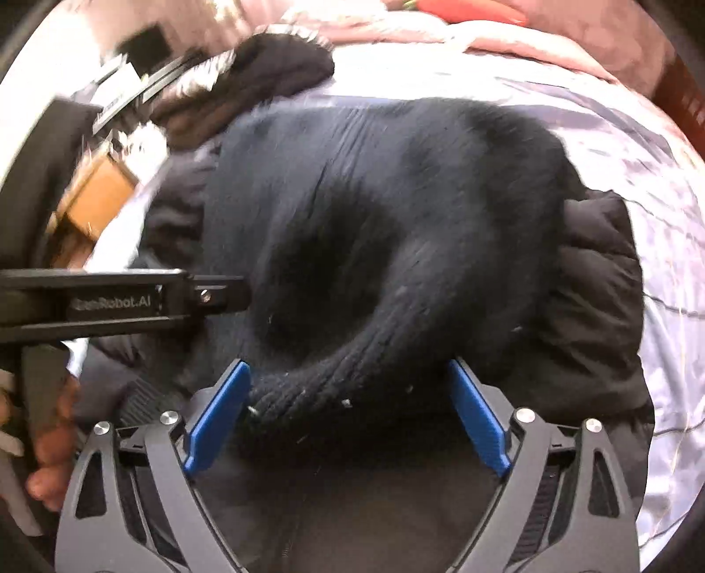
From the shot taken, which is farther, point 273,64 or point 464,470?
point 273,64

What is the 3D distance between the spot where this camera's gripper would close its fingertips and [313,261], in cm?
5.5

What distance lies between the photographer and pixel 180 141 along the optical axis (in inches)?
19.26

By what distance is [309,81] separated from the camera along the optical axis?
489 mm

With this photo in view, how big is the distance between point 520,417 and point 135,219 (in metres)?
0.63

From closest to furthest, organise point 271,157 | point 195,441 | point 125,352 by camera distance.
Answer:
point 195,441, point 271,157, point 125,352

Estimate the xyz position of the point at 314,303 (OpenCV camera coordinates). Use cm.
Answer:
(-1.8, 0.8, 14.3)

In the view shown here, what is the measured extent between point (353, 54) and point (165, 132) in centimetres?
59.6

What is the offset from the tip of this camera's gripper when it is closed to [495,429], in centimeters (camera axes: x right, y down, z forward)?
(4.5, 0.8, -6.1)

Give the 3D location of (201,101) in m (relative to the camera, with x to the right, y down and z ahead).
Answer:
(-0.324, -0.412, 0.425)

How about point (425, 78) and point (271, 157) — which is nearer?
point (271, 157)

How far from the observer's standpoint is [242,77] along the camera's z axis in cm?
41.8

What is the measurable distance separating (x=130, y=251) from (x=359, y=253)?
1.531ft

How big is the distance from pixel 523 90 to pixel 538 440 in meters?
0.70

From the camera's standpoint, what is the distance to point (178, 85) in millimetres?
400

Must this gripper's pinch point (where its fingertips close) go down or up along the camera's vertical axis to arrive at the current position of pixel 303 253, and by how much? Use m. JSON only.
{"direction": "up", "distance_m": 0.055}

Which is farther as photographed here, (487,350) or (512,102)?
(512,102)

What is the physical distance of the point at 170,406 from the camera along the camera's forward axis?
0.19 m

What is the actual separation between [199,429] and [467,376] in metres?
0.10

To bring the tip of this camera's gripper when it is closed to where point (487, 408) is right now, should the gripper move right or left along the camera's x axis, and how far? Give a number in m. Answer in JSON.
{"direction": "right", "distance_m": 0.047}

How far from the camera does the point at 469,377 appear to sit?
0.314ft

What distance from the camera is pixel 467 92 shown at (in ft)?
1.32

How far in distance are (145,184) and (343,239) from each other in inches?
25.27

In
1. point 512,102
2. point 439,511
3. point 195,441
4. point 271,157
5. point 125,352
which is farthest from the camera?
point 512,102

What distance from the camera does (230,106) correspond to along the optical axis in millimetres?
446

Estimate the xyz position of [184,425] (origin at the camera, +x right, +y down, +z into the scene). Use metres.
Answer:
(-0.053, 0.044, 0.068)

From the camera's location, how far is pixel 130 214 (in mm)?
439
